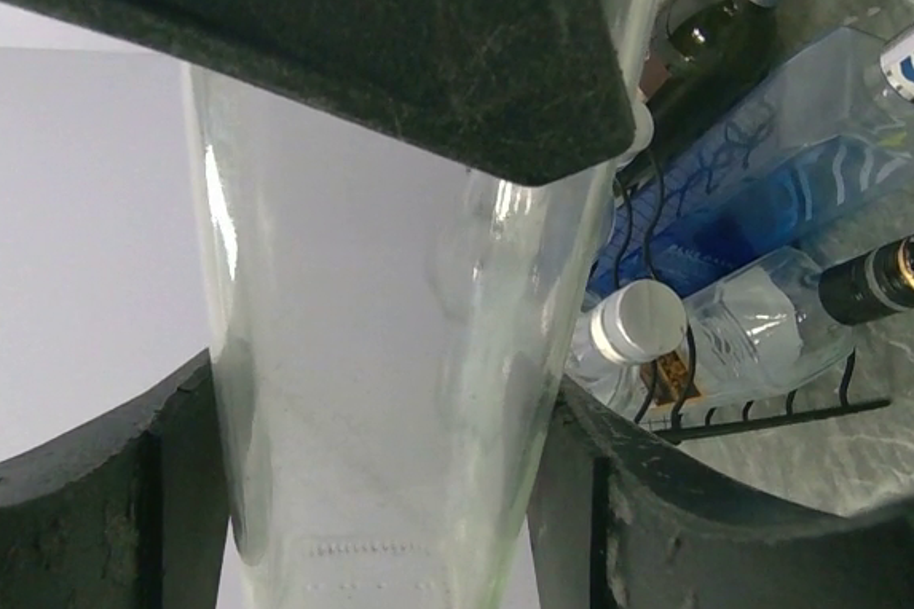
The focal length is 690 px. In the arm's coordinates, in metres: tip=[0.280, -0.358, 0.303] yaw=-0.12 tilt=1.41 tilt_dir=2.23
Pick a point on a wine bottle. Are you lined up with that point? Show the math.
Wine bottle: pixel (779, 316)
Where the gripper would land, going straight down: right of the image
Offset right in the image ≈ -0.148 m
Offset up in the image ≈ -0.018 m
Image right, in the arm's axes = (cos(yaw), sin(yaw)) = (cos(-0.12), sin(-0.12)) = (0.993, -0.120)
Image up, in the arm's axes = (-sin(yaw), cos(yaw)) = (0.120, 0.993)
Move = offset right × image right + offset up × image up = -0.148 × (0.993, -0.120) + (-0.018) × (0.120, 0.993) = (-0.149, 0.000) m
New position = tip + move = (0.280, -0.358) + (-0.149, 0.000) = (0.131, -0.358) m
Distance to move = √((-0.149)² + 0.000²) = 0.149 m
Lined up (within 0.02 m)? 0.149 ≥ 0.02, so no
